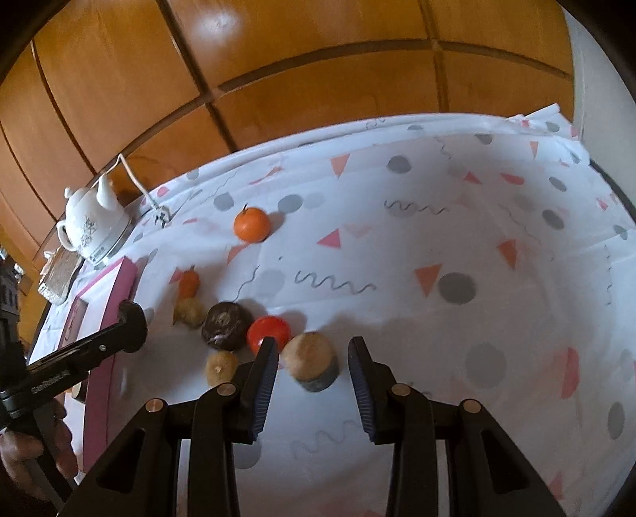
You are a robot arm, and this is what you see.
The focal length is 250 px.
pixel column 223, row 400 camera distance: 70 mm
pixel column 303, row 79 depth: 295 mm
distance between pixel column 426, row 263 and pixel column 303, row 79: 339 mm
